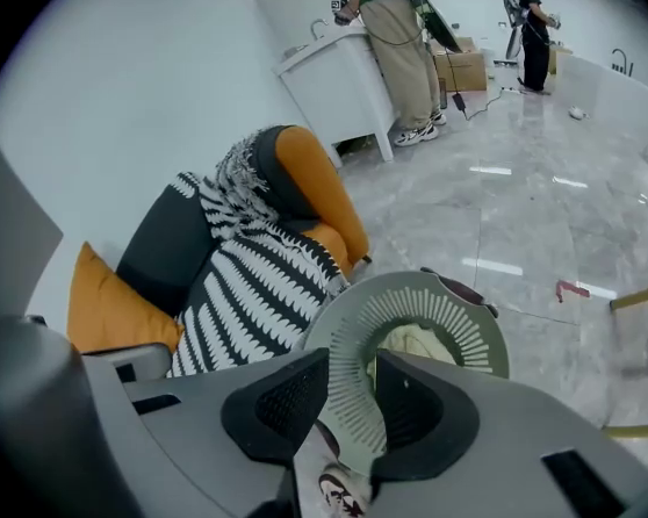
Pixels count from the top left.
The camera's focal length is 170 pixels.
Please determine how far apart point (271, 342) and point (203, 317) are. Report lengths in metres. Roughly is fine. Answer in JSON.
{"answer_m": 0.23}
Length of the straight line joining point (424, 124) and point (337, 401)? Report lengths in metres. Roughly is fine. Answer in JSON.
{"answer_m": 1.42}
Which one is more in the foreground, point (203, 317) or point (467, 279)? Answer in JSON.
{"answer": "point (203, 317)"}
